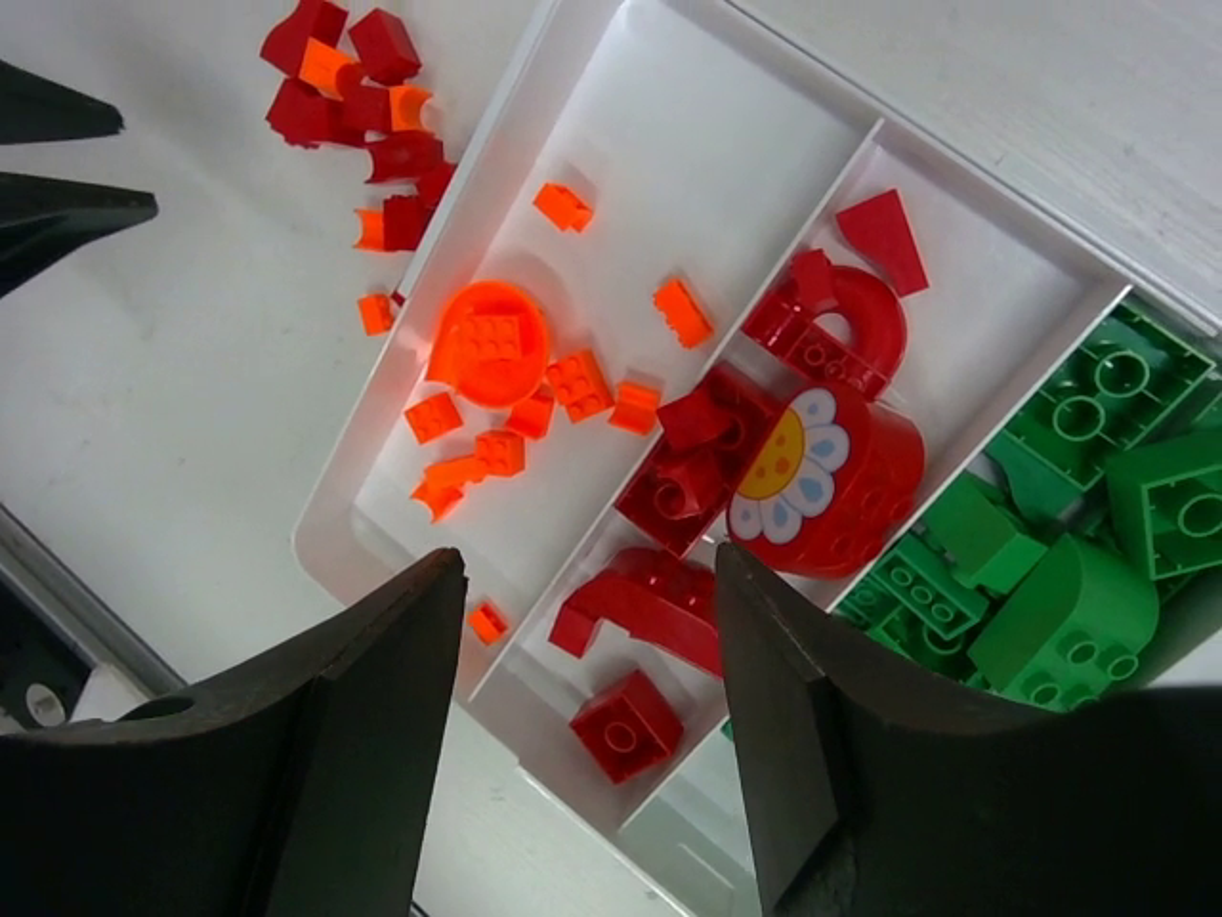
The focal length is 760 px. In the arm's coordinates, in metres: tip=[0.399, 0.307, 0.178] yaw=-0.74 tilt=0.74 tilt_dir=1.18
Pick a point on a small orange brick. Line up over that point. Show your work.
Small orange brick: pixel (430, 419)
Where the gripper would land: (686, 475)
Error right in the picture ≈ -0.115 m
Error up in the picture ≈ 0.009 m
Picture right, in the arm's axes = (cos(yaw), sin(yaw)) = (cos(-0.74), sin(-0.74)) = (0.738, -0.674)
Picture up, in the arm's axes = (-sin(yaw), cos(yaw)) = (0.674, 0.738)
Move = error right * picture right + error up * picture up = -0.115 * (0.738, -0.674) + 0.009 * (0.674, 0.738) = (-0.079, 0.084) m
Target = tip + move = (0.399, 0.307) + (-0.079, 0.084) = (0.320, 0.391) m
Length of the move = sqrt((-0.079)^2 + 0.084^2) = 0.115 m
Lined up to begin with (within 0.02 m)? 0.115 >= 0.02, so no
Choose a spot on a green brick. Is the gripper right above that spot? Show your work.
Green brick: pixel (1066, 639)
Where the gripper would land: (686, 475)
Error right in the picture ≈ 0.107 m
Error up in the picture ≈ -0.040 m
Picture right, in the arm's axes = (cos(yaw), sin(yaw)) = (cos(-0.74), sin(-0.74)) = (0.738, -0.674)
Picture up, in the arm's axes = (-sin(yaw), cos(yaw)) = (0.674, 0.738)
Move = error right * picture right + error up * picture up = 0.107 * (0.738, -0.674) + (-0.040) * (0.674, 0.738) = (0.052, -0.102) m
Target = tip + move = (0.399, 0.307) + (0.052, -0.102) = (0.451, 0.205) m
Length of the move = sqrt(0.052^2 + (-0.102)^2) = 0.114 m
Lined up (within 0.02 m)? 0.114 >= 0.02, so no
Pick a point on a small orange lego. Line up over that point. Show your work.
Small orange lego: pixel (676, 304)
Where the gripper would land: (686, 475)
Error right in the picture ≈ -0.013 m
Error up in the picture ≈ 0.052 m
Picture right, in the arm's axes = (cos(yaw), sin(yaw)) = (cos(-0.74), sin(-0.74)) = (0.738, -0.674)
Picture up, in the arm's axes = (-sin(yaw), cos(yaw)) = (0.674, 0.738)
Move = error right * picture right + error up * picture up = -0.013 * (0.738, -0.674) + 0.052 * (0.674, 0.738) = (0.025, 0.047) m
Target = tip + move = (0.399, 0.307) + (0.025, 0.047) = (0.424, 0.354) m
Length of the move = sqrt(0.025^2 + 0.047^2) = 0.053 m
Lined up to begin with (within 0.02 m)? 0.053 >= 0.02, so no
